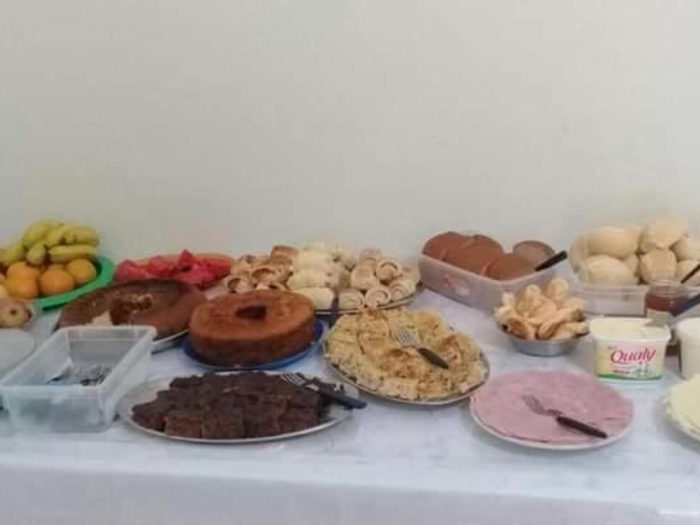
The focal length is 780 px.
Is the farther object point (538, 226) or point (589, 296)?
point (538, 226)

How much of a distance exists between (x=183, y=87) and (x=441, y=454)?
34.3 inches

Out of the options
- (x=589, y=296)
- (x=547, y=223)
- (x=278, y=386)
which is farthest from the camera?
(x=547, y=223)

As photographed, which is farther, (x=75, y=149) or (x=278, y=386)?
(x=75, y=149)

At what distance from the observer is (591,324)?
1035mm

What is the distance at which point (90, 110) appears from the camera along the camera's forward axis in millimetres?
1473

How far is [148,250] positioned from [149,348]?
1.64 ft

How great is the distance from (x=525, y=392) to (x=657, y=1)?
706 millimetres

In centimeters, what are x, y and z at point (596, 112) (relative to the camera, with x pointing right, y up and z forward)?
(42, 26, 132)

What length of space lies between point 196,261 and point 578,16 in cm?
79

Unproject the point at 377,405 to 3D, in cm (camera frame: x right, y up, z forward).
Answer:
(4, -18, 99)

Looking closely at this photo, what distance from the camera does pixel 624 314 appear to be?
3.85ft

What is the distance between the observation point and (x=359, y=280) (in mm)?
1256

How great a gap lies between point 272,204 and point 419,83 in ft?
1.17

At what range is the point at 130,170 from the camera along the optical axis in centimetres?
150

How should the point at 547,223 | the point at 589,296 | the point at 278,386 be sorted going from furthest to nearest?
the point at 547,223
the point at 589,296
the point at 278,386

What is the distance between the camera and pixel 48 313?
135 cm

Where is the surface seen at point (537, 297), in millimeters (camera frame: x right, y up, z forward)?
(270, -50, 1112)

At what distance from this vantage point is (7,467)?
2.98 ft

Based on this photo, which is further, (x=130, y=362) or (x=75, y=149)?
(x=75, y=149)

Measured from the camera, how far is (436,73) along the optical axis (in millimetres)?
1348

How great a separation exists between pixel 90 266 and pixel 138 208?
0.51 feet

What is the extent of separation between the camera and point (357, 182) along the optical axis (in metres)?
1.43
